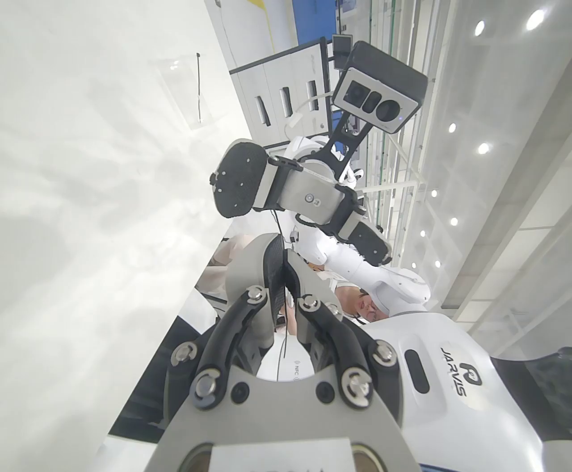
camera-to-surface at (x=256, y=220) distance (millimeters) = 1913
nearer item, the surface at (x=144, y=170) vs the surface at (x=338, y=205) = surface at (x=338, y=205)
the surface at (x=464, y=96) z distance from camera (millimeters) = 2801
